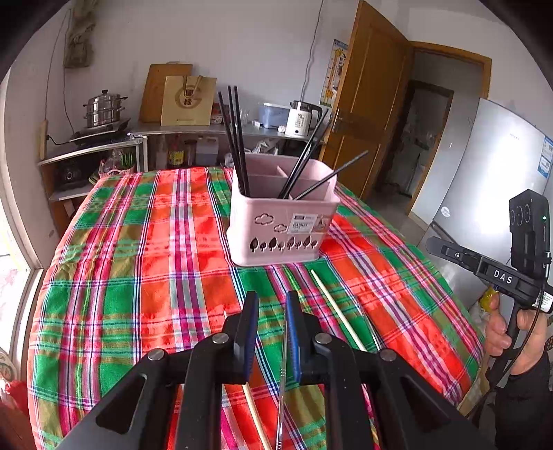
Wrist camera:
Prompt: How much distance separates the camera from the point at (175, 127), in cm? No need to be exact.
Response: 100cm.

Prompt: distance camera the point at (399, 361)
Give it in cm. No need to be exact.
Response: 6cm.

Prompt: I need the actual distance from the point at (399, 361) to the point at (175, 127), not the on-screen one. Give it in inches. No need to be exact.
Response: 52in.

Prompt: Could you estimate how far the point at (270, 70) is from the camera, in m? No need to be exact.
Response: 1.22m.

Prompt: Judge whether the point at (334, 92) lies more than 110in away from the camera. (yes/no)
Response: No.

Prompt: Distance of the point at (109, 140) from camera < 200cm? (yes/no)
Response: Yes.

